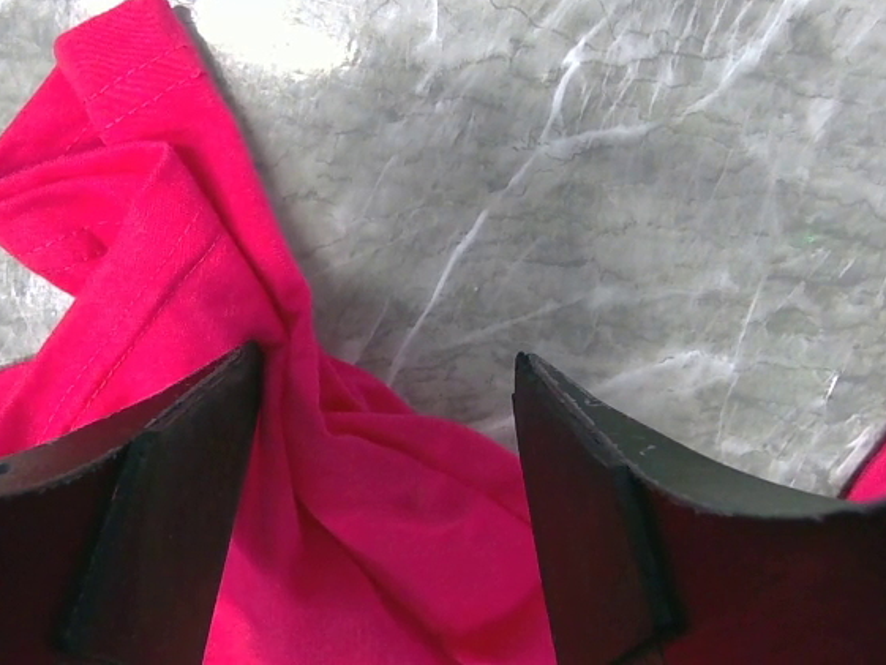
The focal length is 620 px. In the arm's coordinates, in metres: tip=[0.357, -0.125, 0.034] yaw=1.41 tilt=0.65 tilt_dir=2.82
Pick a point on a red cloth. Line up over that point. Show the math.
Red cloth: pixel (382, 550)
Spot straight below the gripper: (379, 335)
Offset right in the image ≈ 0.000 m
Offset up in the image ≈ -0.056 m
Image right, in the arm's axes = (cos(yaw), sin(yaw)) = (cos(1.41), sin(1.41)) = (0.160, 0.987)
Image up, in the arm's axes = (-sin(yaw), cos(yaw)) = (-0.987, 0.160)
Move = offset right · image right + offset up · image up = 0.000 · (0.160, 0.987) + (-0.056) · (-0.987, 0.160) = (0.055, -0.009) m
New position = tip + move = (0.357, -0.125) + (0.055, -0.009) = (0.412, -0.134) m
Distance to move = √(0.055² + (-0.009)²) = 0.056 m
Lined up before moving (within 0.02 m)? 0.056 ≥ 0.02, so no
